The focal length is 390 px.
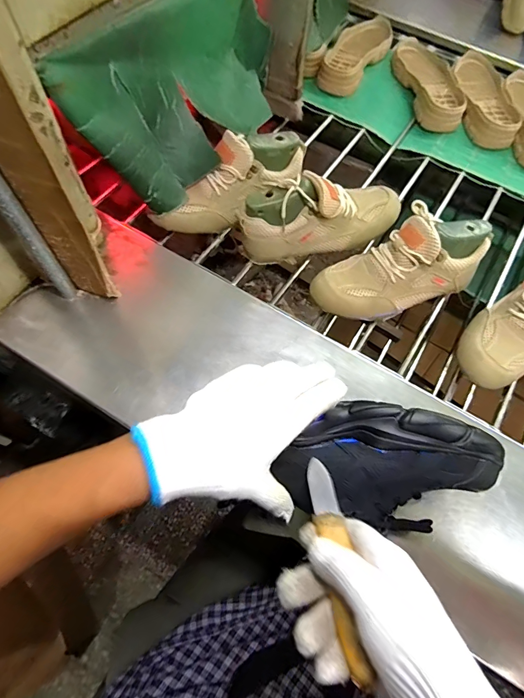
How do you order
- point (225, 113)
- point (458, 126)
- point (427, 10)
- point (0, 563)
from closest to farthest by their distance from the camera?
1. point (0, 563)
2. point (225, 113)
3. point (458, 126)
4. point (427, 10)

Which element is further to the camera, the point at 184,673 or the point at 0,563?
the point at 184,673

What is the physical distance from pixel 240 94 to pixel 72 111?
0.912ft

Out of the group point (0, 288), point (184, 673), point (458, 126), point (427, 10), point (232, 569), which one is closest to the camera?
point (184, 673)

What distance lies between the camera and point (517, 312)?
1.710ft

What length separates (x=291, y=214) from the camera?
556 millimetres

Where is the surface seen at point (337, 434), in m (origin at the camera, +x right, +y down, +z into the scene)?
(0.075, 0.085, 0.386)

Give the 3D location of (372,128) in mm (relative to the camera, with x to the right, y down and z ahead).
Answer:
(219, -436, 772)

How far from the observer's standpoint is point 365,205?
59.8 cm

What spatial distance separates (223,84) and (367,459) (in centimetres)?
59.2

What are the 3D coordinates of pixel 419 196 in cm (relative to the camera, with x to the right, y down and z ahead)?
(46.4, -44.8, 114.0)

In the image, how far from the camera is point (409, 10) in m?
0.924

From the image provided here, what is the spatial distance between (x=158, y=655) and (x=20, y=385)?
47.6 centimetres

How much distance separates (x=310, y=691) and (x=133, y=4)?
85.5cm

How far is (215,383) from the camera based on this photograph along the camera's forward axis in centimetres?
36.6

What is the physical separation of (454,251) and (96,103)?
1.630 ft

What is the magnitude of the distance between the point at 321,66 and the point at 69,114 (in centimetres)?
58.0

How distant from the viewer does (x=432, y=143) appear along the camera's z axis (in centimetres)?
75.8

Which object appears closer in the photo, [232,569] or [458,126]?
[232,569]

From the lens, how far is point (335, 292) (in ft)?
1.770

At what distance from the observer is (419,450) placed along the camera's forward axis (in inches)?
14.66

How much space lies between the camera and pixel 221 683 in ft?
1.484

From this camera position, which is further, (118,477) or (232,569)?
(232,569)
